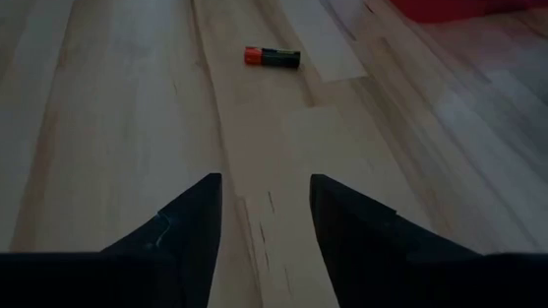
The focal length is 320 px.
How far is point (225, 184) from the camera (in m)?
0.210
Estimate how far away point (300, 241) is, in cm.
18.5
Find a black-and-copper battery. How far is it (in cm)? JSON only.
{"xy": [258, 56], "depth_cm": 27.9}
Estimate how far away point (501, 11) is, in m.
0.328
